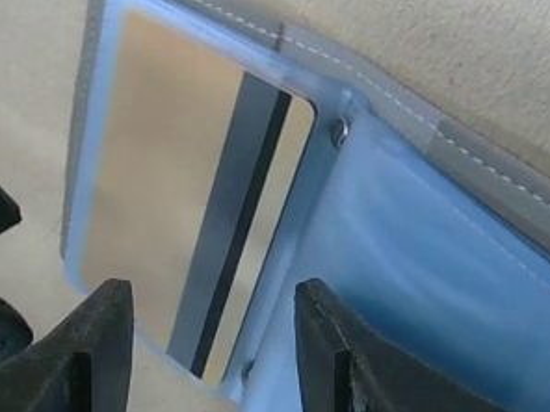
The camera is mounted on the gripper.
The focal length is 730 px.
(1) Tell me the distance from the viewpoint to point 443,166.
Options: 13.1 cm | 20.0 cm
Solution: 13.1 cm
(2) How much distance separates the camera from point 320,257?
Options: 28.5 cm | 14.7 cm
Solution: 14.7 cm
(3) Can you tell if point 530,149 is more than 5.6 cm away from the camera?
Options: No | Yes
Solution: Yes
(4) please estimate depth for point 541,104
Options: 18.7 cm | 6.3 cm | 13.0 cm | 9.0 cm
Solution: 13.0 cm
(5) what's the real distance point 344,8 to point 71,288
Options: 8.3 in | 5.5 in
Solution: 5.5 in
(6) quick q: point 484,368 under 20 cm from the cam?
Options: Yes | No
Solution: Yes
